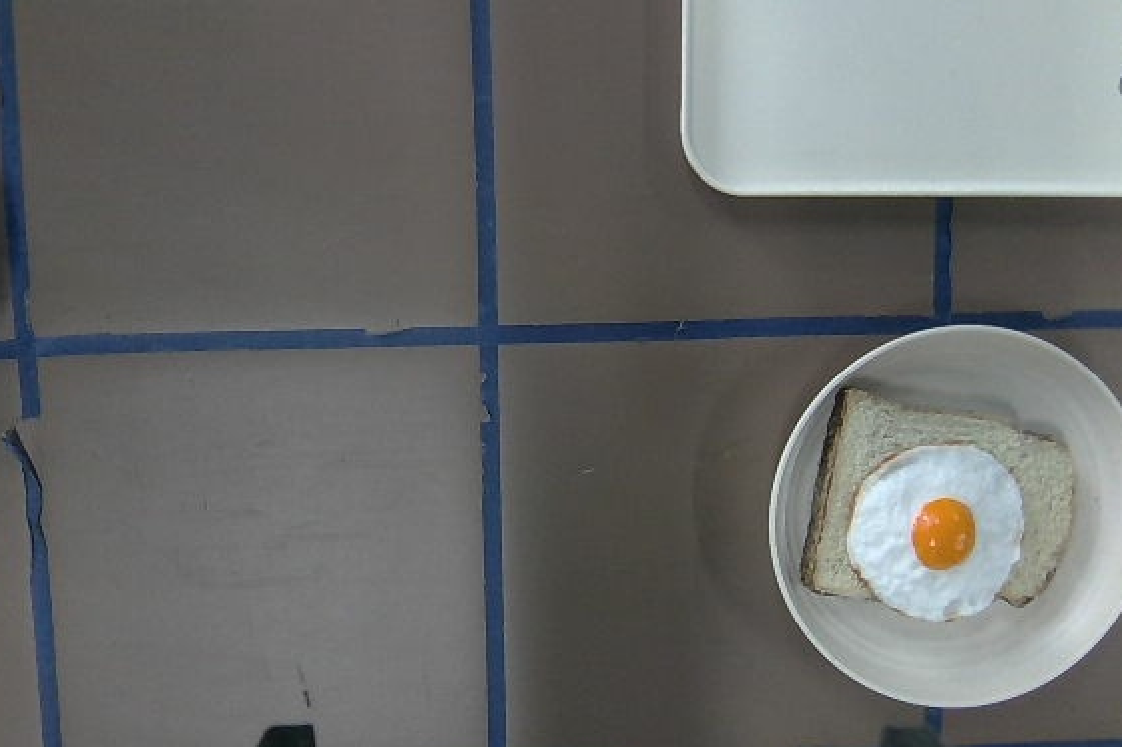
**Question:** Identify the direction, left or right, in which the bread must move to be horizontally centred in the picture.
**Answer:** left

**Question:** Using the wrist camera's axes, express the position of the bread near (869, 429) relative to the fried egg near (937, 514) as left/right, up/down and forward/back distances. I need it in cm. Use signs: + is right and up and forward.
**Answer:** -3.2, +4.3, +0.6

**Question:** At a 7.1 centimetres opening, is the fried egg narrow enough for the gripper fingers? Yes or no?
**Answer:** No.

